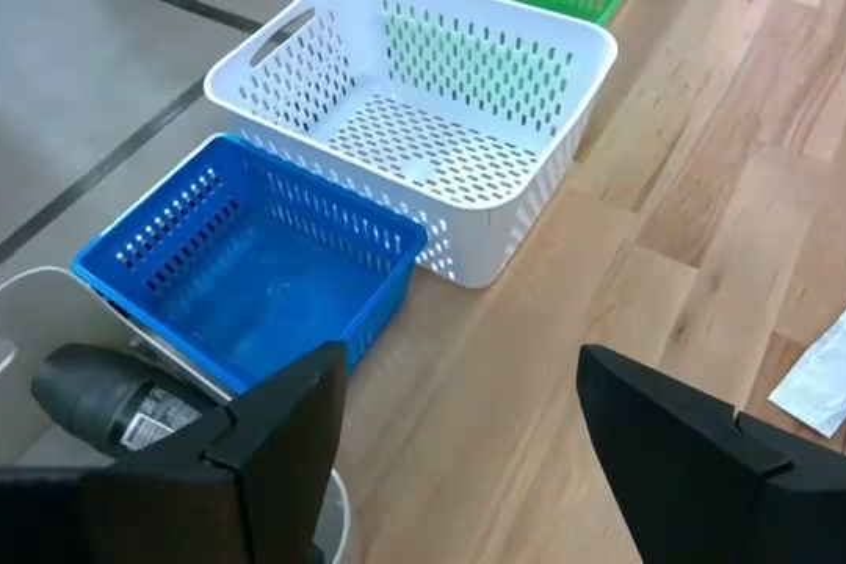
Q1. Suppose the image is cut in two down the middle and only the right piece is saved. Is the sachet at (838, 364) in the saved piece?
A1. Yes

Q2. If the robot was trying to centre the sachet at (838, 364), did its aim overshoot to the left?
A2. Yes

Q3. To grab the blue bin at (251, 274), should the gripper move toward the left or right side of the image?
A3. Left

